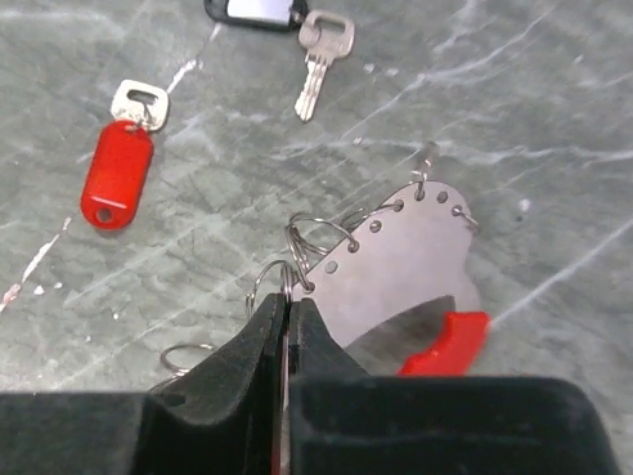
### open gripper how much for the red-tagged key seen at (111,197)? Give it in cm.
2

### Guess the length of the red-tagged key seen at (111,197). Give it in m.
0.07

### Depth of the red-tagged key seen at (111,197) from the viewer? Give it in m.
0.21

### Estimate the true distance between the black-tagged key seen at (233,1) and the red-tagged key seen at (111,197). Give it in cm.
11

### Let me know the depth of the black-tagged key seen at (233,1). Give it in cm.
23

